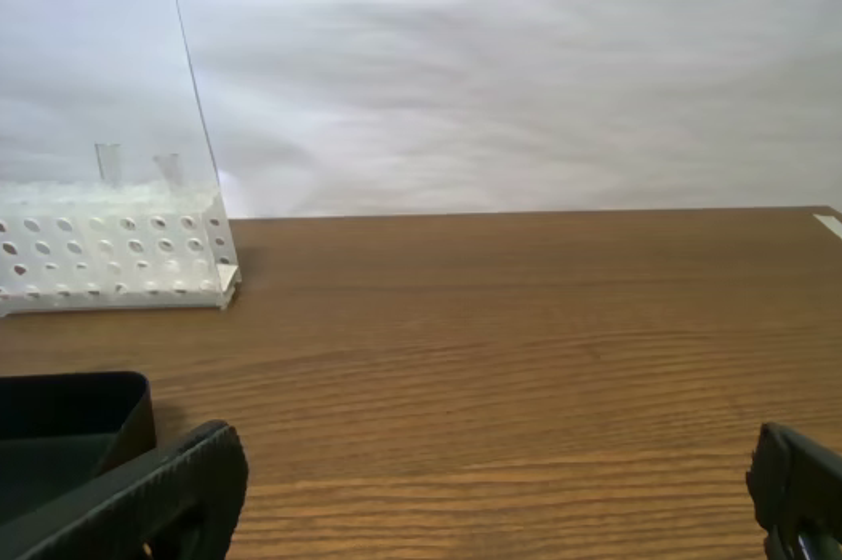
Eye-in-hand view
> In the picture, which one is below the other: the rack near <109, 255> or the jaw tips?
The jaw tips
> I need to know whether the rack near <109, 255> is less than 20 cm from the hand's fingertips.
No
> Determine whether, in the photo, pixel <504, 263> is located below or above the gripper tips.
Above
